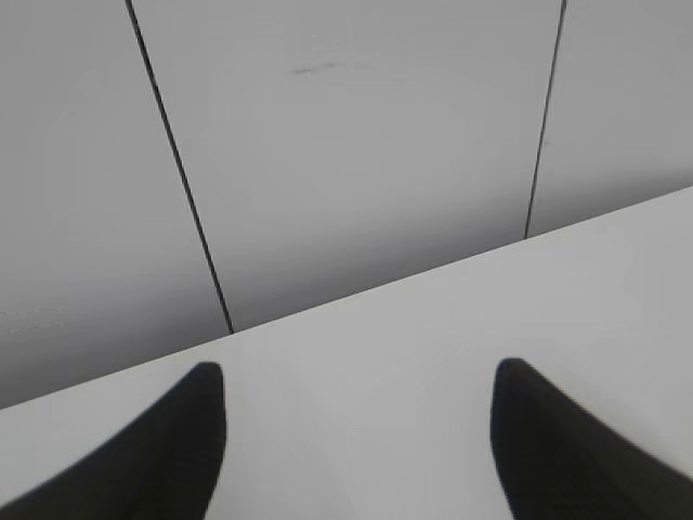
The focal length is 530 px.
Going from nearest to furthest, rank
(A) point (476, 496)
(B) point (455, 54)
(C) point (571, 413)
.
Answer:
(C) point (571, 413)
(A) point (476, 496)
(B) point (455, 54)

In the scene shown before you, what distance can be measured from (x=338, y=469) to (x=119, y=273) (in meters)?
0.291

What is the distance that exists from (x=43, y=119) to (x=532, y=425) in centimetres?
46.2

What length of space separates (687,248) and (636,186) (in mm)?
168

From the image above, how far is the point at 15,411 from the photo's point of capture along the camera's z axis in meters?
0.500

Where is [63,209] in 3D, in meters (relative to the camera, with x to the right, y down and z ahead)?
(-0.256, -0.030, 0.485)

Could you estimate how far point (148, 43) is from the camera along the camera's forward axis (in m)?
0.432

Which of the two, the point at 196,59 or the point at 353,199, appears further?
the point at 353,199

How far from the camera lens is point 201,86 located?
464 millimetres

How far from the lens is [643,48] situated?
600 millimetres

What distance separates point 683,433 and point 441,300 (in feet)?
0.757

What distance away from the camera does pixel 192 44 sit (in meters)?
0.442

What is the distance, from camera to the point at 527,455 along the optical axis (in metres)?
0.094

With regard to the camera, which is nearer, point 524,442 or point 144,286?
point 524,442

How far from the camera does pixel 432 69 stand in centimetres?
53.1

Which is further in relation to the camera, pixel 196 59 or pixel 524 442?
pixel 196 59

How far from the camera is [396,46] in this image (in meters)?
0.505

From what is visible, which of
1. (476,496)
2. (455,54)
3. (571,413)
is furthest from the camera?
(455,54)

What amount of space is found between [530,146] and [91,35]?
46.6cm

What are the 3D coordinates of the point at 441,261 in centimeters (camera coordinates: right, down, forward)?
(12.2, 2.5, 68.5)

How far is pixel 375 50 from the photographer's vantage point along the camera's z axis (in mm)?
500

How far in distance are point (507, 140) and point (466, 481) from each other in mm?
372

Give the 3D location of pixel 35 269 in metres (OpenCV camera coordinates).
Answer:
(-0.294, 0.025, 0.508)
